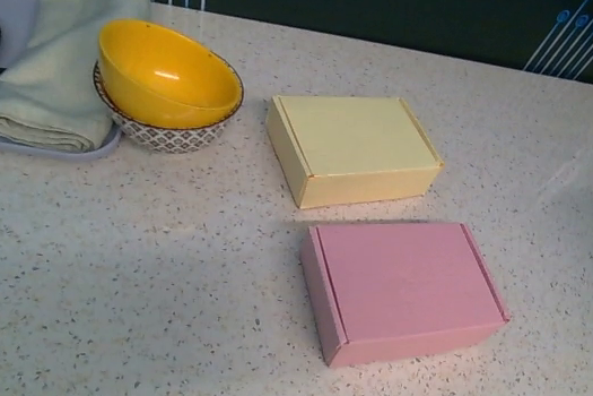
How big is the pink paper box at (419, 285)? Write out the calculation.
Physical size ~ 15.8 cm
Endpoints: (309, 298), (490, 277)
Size in pixels = sqrt((490 - 309)**2 + (298 - 277)**2) = 182 px
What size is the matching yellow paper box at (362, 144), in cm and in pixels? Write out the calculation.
Physical size ~ 15.8 cm
Endpoints: (276, 154), (427, 137)
Size in pixels = sqrt((427 - 276)**2 + (154 - 137)**2) = 152 px
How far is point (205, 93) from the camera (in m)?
0.392
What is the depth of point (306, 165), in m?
0.384
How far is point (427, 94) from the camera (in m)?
0.575
